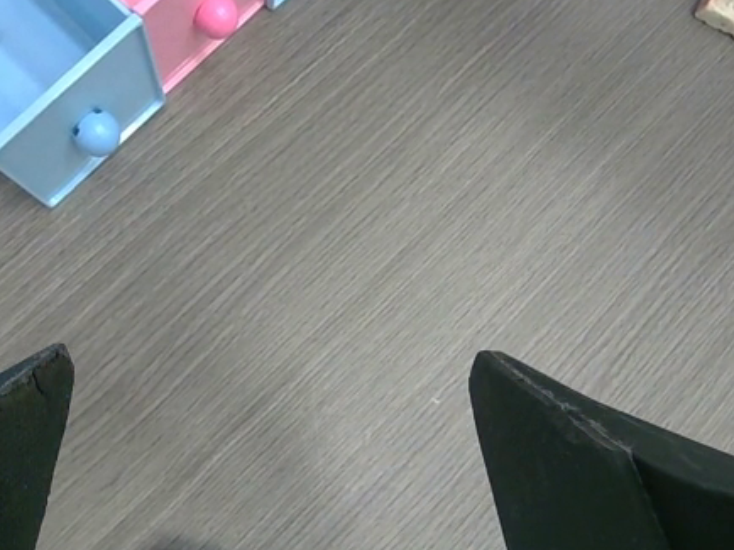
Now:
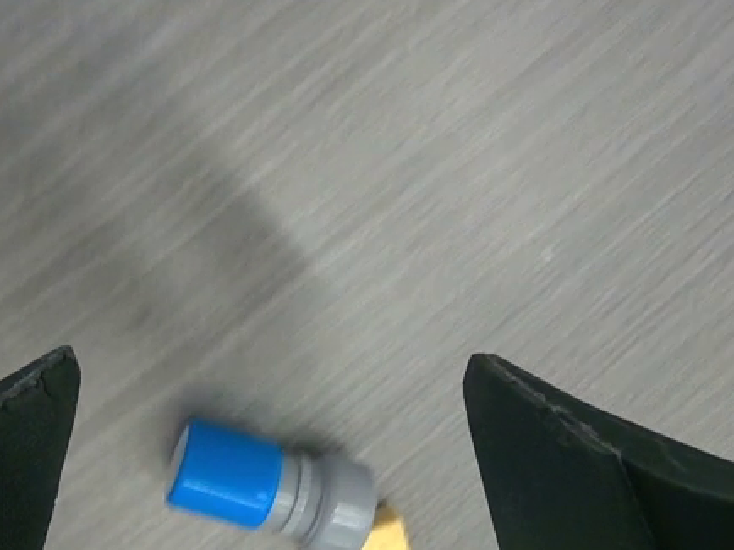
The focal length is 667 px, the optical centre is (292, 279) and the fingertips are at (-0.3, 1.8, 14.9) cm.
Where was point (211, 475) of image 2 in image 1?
out of view
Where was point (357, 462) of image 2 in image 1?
out of view
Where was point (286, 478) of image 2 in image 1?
out of view
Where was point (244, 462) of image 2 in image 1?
out of view
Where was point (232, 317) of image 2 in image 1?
[186, 470]
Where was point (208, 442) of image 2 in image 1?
out of view
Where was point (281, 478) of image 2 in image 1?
out of view
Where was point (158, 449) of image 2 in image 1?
out of view
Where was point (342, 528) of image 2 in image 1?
out of view
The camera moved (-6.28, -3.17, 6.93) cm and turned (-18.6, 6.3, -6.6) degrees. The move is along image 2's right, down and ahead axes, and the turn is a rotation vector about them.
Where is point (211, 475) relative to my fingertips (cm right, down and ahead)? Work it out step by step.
Match in image 1: out of view, so can't triangulate
Depth by eye ~ 20.1 cm
Right of the camera = (x - centre x) * depth / focal length = (211 - 292) * 20.1 / 667 = -2.4 cm
Down from the camera = (y - centre y) * depth / focal length = (475 - 279) * 20.1 / 667 = 5.9 cm
Offset = (right, down, depth) - fingertips = (-2.4, 5.9, 20.1) - (-0.3, 1.8, 14.9) = (-2.1, 4.1, 5.2) cm
Between the fingers? no
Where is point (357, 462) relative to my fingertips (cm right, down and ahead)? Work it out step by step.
Match in image 1: out of view, so can't triangulate
Depth by eye ~ 22.4 cm
Right of the camera = (x - centre x) * depth / focal length = (357 - 292) * 22.4 / 667 = 2.2 cm
Down from the camera = (y - centre y) * depth / focal length = (462 - 279) * 22.4 / 667 = 6.1 cm
Offset = (right, down, depth) - fingertips = (2.2, 6.1, 22.4) - (-0.3, 1.8, 14.9) = (2.5, 4.3, 7.5) cm
Between the fingers? no
